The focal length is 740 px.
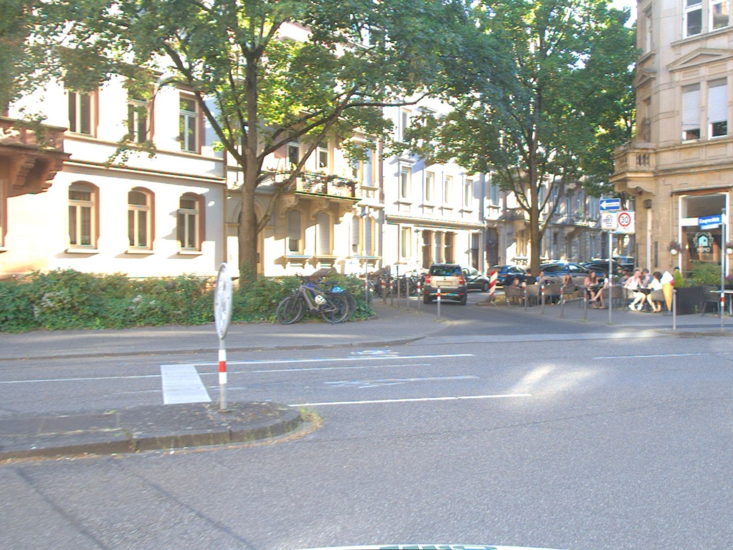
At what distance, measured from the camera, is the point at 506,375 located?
1046cm

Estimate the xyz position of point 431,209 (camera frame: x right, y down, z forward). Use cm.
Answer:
(401, -387, 4569)

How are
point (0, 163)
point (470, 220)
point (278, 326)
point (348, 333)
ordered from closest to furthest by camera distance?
1. point (348, 333)
2. point (278, 326)
3. point (0, 163)
4. point (470, 220)

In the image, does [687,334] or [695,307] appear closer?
[687,334]

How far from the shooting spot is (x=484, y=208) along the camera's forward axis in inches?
2018

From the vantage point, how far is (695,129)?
2647 centimetres

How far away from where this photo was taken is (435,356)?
13.2m

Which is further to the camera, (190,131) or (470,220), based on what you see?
(470,220)

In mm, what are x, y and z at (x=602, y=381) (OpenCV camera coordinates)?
(3163, 1353, 9782)

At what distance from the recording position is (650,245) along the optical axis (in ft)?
95.9

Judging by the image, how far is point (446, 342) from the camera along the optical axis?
53.2 ft

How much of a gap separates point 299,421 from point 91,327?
12.1 meters

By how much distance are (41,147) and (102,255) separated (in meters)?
7.19

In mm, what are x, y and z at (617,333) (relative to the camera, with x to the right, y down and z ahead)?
(6249, 1395, 18147)

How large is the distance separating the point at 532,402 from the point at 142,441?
420 centimetres

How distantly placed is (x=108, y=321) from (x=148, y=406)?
11098 millimetres

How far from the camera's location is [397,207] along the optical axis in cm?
4261

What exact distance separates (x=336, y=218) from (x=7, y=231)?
56.1ft

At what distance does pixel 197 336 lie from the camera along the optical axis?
641 inches

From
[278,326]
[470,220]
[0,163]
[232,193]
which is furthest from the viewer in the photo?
[470,220]

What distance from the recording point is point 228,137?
91.1ft

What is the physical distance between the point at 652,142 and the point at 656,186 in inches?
62.9

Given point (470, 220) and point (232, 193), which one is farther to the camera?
point (470, 220)
